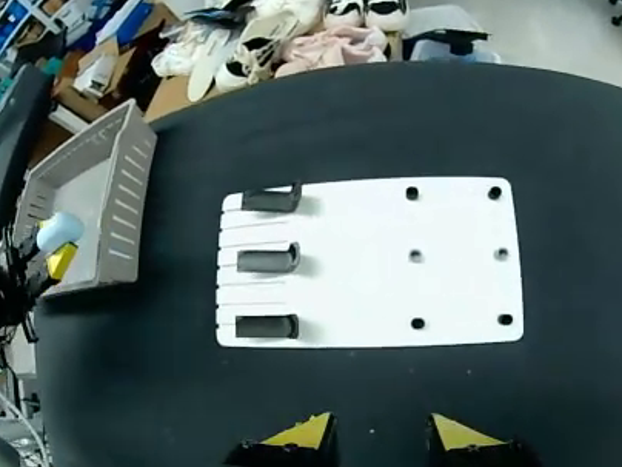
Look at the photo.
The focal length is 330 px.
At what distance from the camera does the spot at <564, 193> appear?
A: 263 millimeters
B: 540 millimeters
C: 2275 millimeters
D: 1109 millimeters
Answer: A
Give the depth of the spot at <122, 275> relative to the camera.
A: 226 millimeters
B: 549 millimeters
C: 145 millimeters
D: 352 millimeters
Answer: D
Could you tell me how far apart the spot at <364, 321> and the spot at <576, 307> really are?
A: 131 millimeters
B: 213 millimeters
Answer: B
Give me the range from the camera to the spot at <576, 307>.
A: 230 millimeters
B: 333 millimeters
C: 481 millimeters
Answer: A
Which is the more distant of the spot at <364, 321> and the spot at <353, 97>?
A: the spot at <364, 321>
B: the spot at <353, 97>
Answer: B
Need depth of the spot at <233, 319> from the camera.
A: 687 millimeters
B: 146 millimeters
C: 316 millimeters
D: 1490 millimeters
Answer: C
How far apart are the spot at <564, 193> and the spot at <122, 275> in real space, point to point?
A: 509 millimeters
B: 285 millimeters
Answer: A
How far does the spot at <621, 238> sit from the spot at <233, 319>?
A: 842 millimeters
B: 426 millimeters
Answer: B
